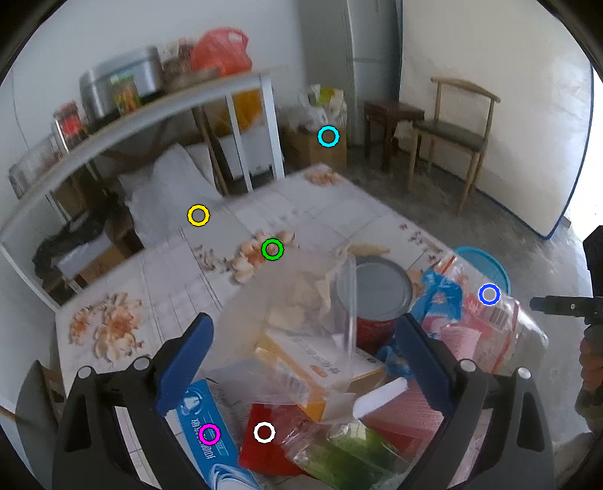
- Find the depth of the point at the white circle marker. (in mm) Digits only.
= 157
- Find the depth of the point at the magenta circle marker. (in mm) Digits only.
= 147
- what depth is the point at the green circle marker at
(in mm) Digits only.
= 346
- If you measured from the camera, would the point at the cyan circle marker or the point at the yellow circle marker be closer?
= point at the yellow circle marker
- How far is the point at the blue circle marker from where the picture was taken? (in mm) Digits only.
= 239
